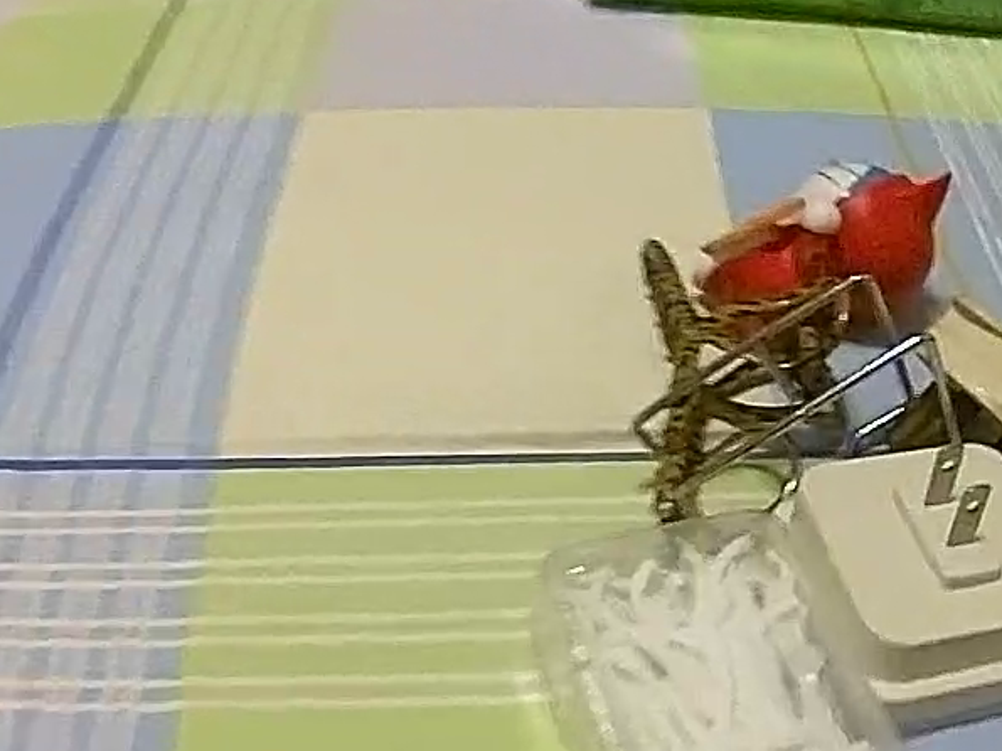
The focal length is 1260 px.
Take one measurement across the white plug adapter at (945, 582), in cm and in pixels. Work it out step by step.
Physical span ≈ 6.3 cm
Edges: (915, 452), (977, 716)
Apparent span = √((977 − 915)² + (716 − 452)²) = 271 px
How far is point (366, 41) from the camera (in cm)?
46.4
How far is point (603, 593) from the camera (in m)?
0.265
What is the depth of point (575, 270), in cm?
37.4
